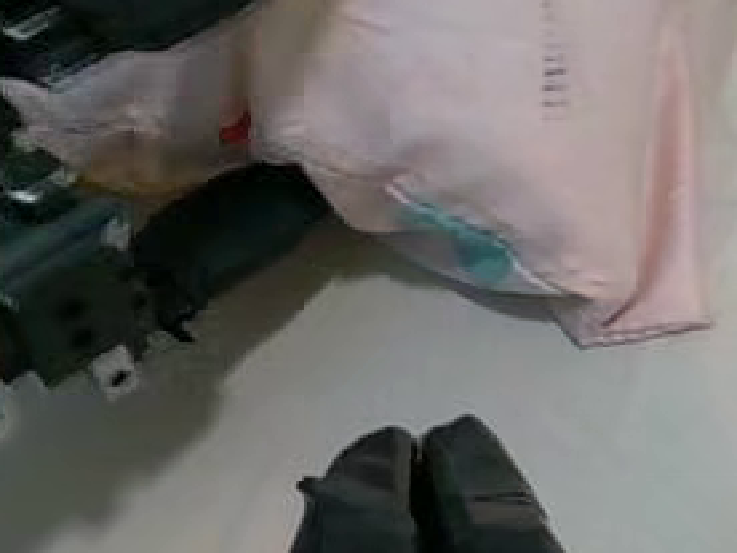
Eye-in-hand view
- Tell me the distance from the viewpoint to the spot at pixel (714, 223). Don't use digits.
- Twenty-four centimetres.
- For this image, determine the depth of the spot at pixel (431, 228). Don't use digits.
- Twenty-four centimetres.
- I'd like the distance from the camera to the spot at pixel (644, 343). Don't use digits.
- Twenty-four centimetres.
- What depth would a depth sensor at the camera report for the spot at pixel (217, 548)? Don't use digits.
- Twenty-six centimetres.
